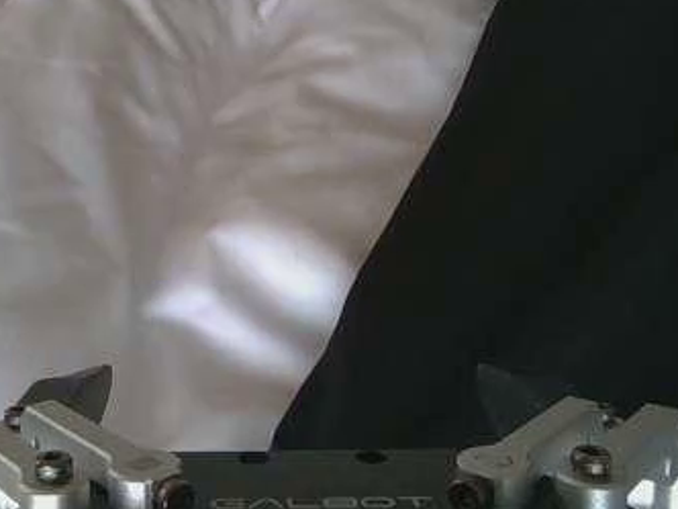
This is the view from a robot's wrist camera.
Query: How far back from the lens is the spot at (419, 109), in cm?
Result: 41.7 centimeters
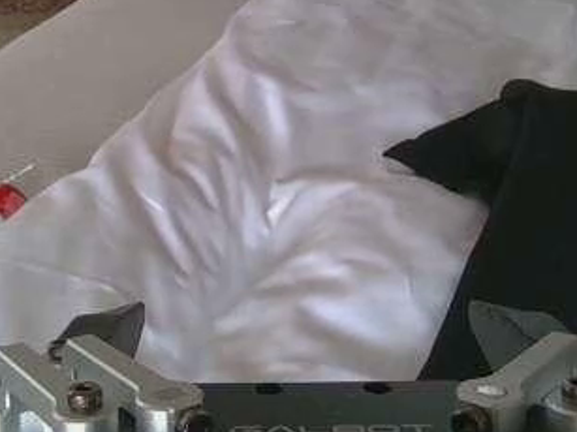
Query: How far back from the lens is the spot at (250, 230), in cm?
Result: 54.3 centimeters
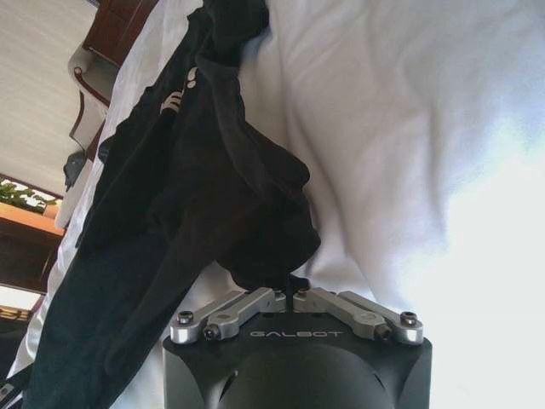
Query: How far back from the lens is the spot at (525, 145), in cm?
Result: 15.3 centimeters
